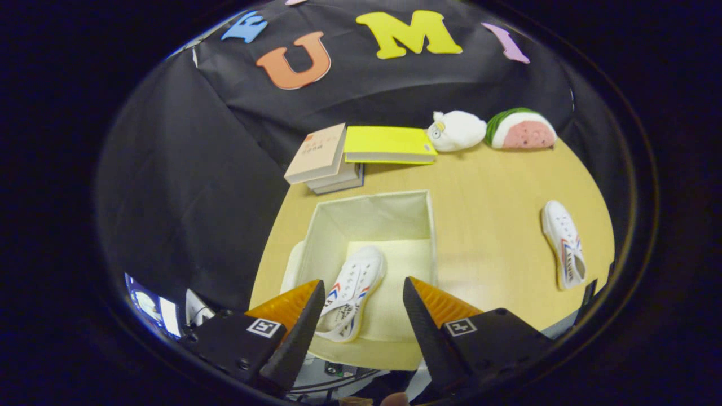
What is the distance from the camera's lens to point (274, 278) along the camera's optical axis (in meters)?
0.416

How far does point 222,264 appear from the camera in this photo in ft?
2.028

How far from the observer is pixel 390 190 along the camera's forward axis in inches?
19.39

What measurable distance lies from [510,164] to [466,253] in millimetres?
360

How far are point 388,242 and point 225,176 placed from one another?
788 millimetres

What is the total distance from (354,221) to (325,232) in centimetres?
5.7

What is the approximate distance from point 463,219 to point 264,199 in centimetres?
88.2

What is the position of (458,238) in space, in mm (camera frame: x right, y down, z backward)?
(191, 75, -336)

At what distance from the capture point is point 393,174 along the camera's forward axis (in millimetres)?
527

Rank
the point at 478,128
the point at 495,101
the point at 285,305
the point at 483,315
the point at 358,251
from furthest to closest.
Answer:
the point at 495,101
the point at 478,128
the point at 358,251
the point at 285,305
the point at 483,315

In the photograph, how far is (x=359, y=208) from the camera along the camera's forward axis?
29.4cm

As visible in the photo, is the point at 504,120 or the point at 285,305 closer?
the point at 285,305

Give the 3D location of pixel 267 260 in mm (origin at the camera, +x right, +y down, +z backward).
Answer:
(-306, 189, -478)

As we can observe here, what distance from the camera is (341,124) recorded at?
60.0 cm

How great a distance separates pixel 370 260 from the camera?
0.303 metres

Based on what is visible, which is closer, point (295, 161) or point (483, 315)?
point (483, 315)

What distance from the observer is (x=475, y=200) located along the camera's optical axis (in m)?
0.380

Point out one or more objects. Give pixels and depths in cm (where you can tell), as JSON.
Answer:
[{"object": "yellow book", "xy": [388, 144], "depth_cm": 48.8}, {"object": "black cloth wall", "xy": [186, 168]}, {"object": "white plush toy", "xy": [456, 129], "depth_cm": 42.7}, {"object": "watermelon-slice plush", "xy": [522, 129]}, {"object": "wooden table", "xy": [496, 191], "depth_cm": 37.1}]
